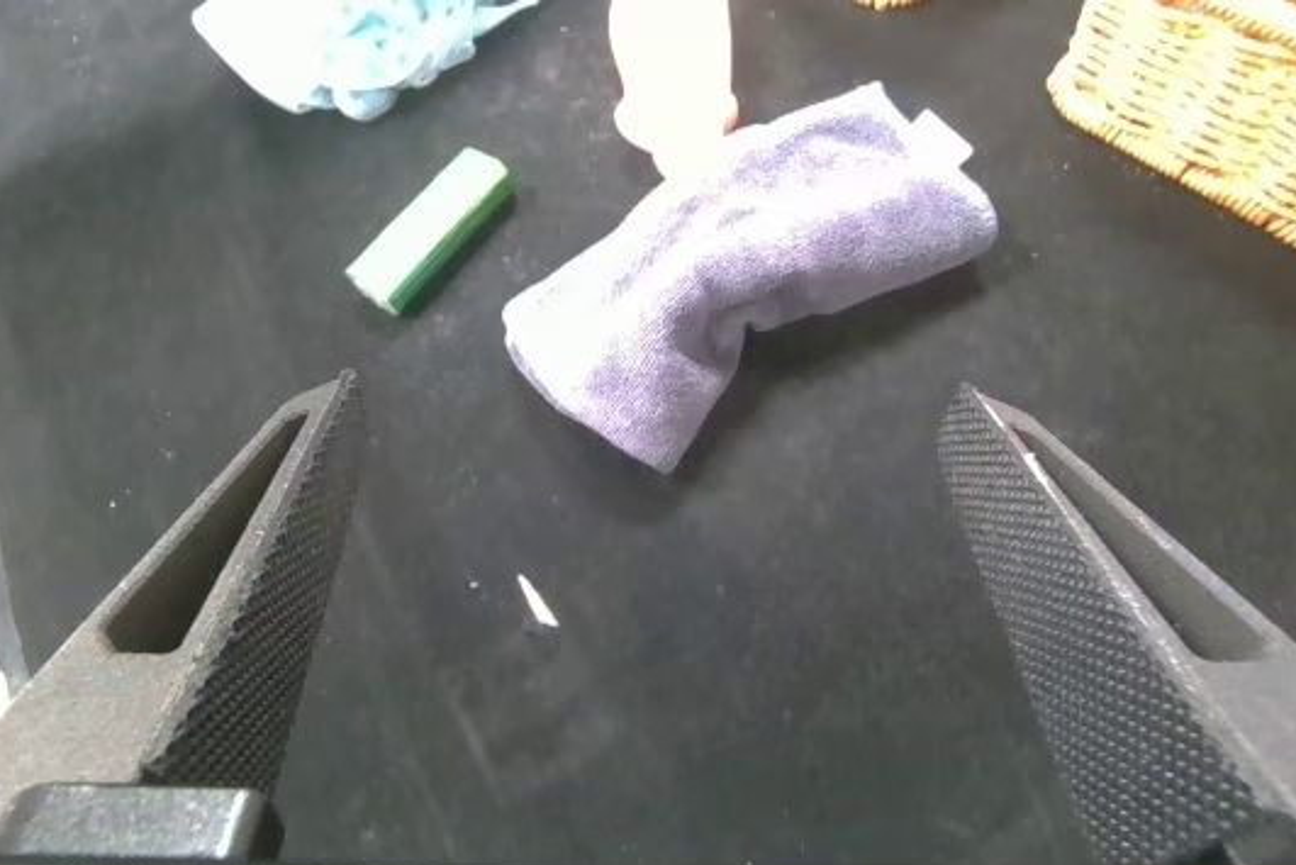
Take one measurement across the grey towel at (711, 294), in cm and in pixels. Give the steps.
Real size ~ 16.0 cm
Edge pixels: (555, 404), (921, 149)
Apparent size = sqrt((921 - 555)**2 + (404 - 149)**2) = 446 px
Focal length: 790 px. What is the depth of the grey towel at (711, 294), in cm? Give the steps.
Depth = focal length * real size / apparent size = 790 * 16.0 / 446 = 28.3 cm
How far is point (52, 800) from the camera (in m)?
0.063
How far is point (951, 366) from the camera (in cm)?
27.4
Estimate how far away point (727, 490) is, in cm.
27.6
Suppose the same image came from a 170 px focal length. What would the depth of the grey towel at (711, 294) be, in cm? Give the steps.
Depth = focal length * real size / apparent size = 170 * 16.0 / 446 = 6.1 cm
